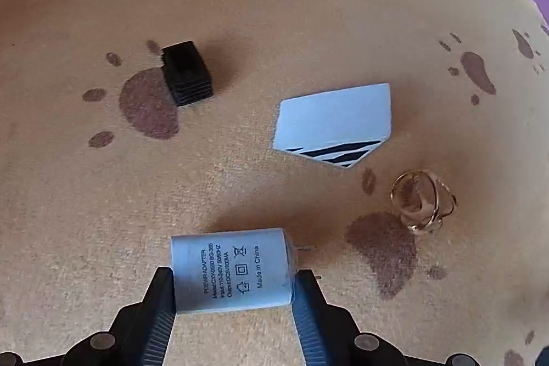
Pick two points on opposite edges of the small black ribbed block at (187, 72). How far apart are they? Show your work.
Actual span: about 2.0 cm
Edge pixels: (164, 80), (205, 66)
Span in pixels = sqrt((205 - 164)^2 + (80 - 66)^2) = 43 px
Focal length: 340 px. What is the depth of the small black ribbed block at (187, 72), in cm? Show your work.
Distance from the camera = focal length * actual span / span in pixels = 340 * 2.0 / 43 = 15.8 cm
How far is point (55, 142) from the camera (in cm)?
15.7
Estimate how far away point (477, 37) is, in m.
0.23
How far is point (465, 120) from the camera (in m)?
0.19
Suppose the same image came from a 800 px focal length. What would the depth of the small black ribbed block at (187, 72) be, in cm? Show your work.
Distance from the camera = focal length * actual span / span in pixels = 800 * 2.0 / 43 = 37.2 cm
